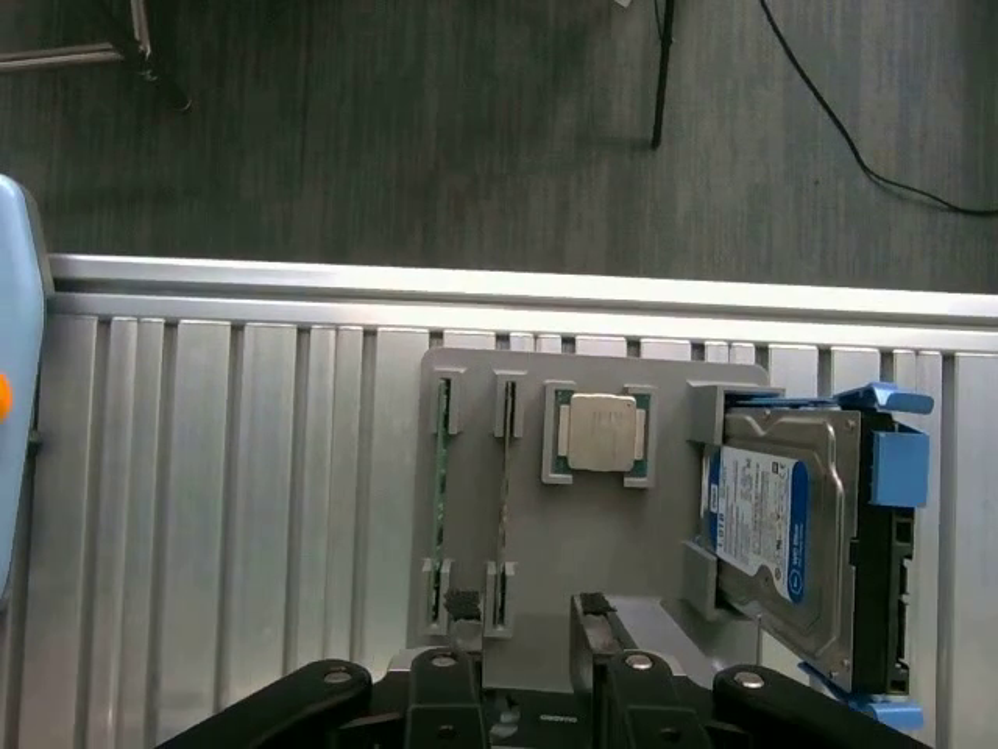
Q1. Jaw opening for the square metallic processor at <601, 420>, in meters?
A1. 0.038 m

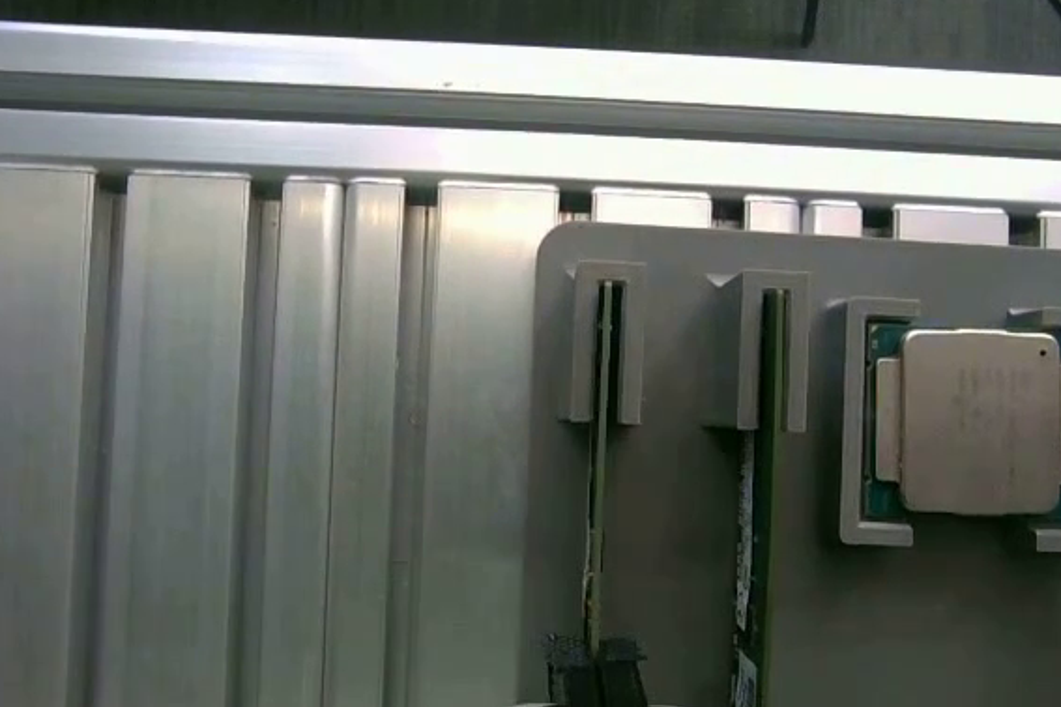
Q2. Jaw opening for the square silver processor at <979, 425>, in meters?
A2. 0.038 m

